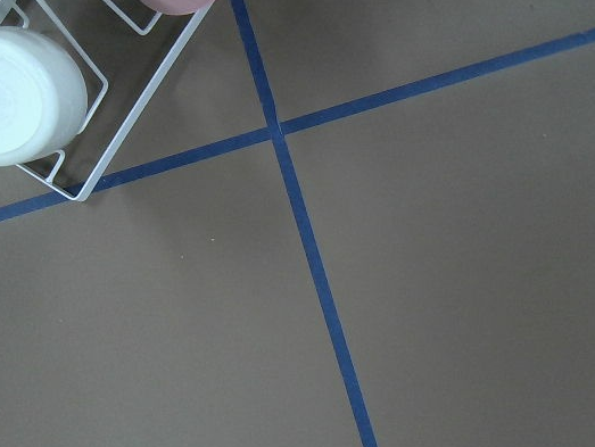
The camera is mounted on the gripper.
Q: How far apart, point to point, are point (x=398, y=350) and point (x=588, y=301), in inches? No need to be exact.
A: 6 in
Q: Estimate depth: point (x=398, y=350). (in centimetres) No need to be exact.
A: 38 cm
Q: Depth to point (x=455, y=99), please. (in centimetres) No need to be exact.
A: 39 cm
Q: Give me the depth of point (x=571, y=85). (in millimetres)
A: 393 mm
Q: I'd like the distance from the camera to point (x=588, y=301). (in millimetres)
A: 387 mm
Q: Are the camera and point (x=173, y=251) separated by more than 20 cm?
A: yes
